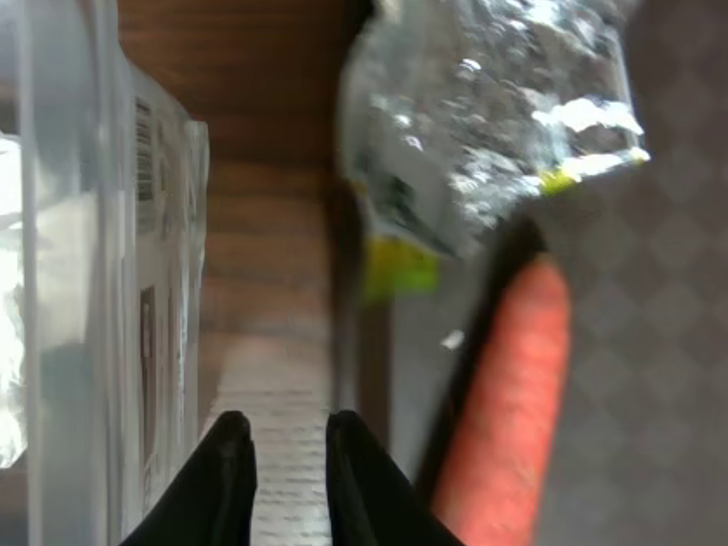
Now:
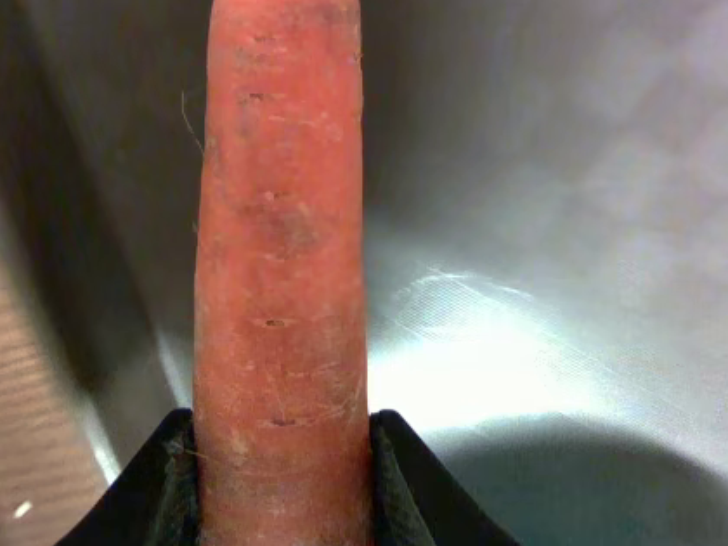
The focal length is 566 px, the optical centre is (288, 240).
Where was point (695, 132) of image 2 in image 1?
out of view
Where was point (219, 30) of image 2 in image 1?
[527, 451]
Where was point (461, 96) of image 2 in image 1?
[627, 493]
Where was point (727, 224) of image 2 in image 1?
out of view
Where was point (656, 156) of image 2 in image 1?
out of view
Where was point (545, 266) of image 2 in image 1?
out of view
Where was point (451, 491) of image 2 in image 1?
on the gripper
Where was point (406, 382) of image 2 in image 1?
out of view
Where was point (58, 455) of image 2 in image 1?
out of view
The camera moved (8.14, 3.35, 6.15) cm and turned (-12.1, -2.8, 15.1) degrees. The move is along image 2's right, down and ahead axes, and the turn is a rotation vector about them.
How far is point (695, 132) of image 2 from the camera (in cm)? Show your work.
In image 1: out of view, so can't triangulate
Depth ≈ 9.3 cm
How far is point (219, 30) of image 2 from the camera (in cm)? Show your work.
In image 1: (527, 451)
Lens distortion: small
Corrected for the turn = (527, 451) rotated by (12.1, 2.8, -15.1) degrees = (580, 257)
Shift in x = 580 − 219 = 361 px
Pixels from centre = 580 − 288 = 292 px
Depth = (focal length × move right − pixels from centre × move ahead) / shift = (566 × 8.14 − 292 × 6.15) / 361 = (4607.24 − 1795.8) / 361 = 2811.44 / 361 = 7.8 cm
